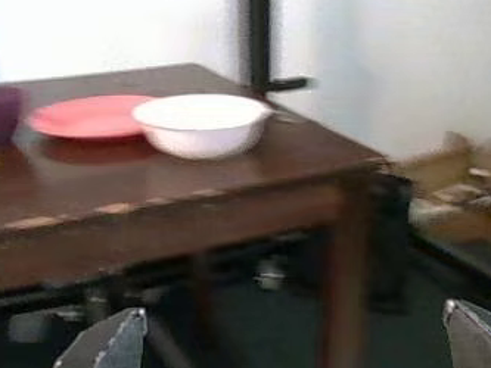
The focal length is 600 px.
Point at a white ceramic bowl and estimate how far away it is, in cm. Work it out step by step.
Location: (173, 134)
Edge pixels: (142, 126), (261, 126)
Size in the image = 261 - 142 = 119 px
Physical size ≈ 13.2 cm
Distance = focal length · physical size / size in the image = 600 · 13.2 / 119 = 66.6 cm
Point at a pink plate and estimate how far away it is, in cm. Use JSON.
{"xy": [90, 117], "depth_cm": 82.1}
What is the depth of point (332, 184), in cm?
64.6
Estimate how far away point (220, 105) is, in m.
0.74
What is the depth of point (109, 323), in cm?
10.2
